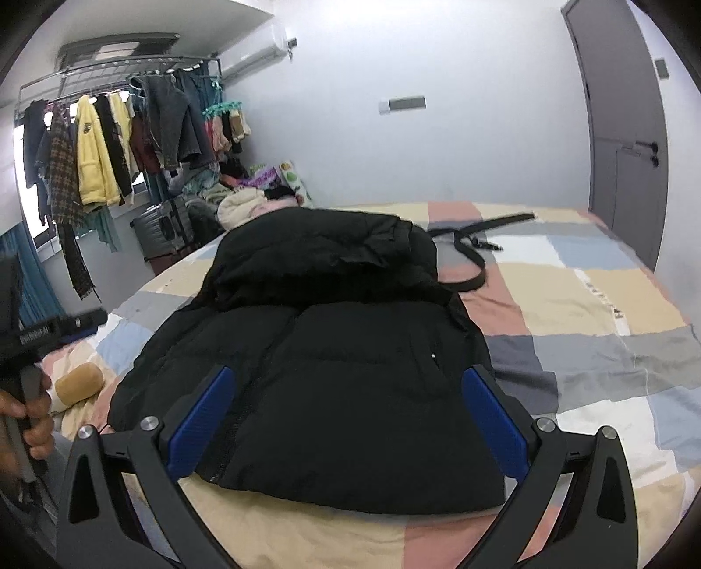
At which pixel can you see a coat, and how far away, in m? Don't guess: give "N/A" if it isn't shown.
(x=333, y=359), 0.31 m

Please give distance of the spot at pixel (x=562, y=389) from the spot at pixel (x=502, y=346).
0.12 m

How far away from the viewer does the spot at pixel (x=488, y=114) sit?
1.33 m

